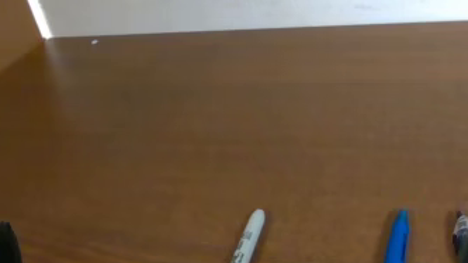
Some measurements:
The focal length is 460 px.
What is the projected distance from the fingertips to the blue pen along the approach direction, in inches? 5.5
Using the camera on the wrist, should the hand be nudged up or down to point right at the blue pen? down
Sideways move to line up with the blue pen, please. [inches] Use signs: + is right. +3.7
